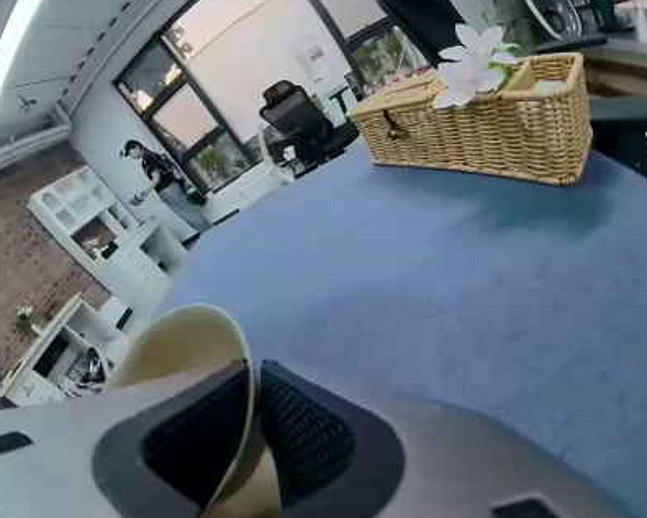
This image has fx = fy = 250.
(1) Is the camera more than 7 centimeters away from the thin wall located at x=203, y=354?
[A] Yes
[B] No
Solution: [A]
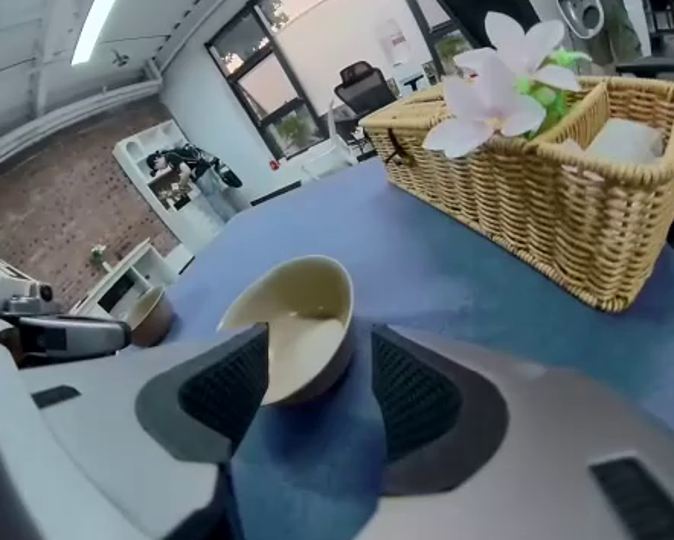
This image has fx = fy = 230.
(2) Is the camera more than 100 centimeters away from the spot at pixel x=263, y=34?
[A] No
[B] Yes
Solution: [B]
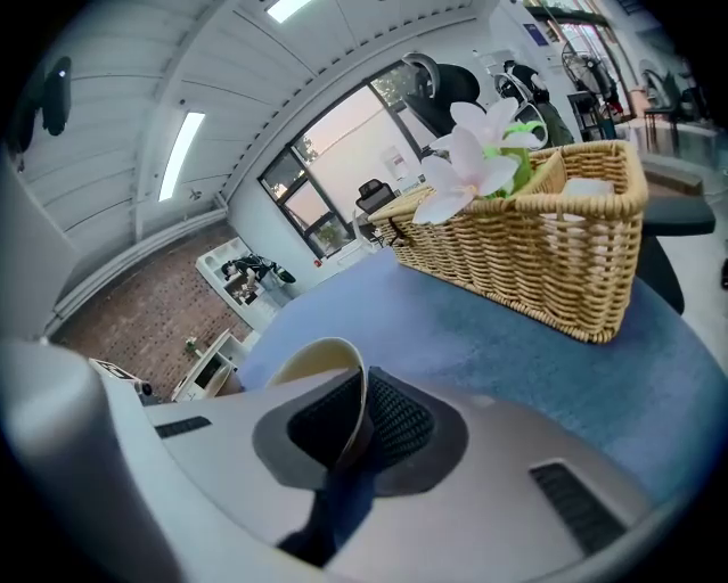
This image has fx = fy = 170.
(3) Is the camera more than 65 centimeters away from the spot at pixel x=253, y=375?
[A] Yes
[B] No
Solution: [B]
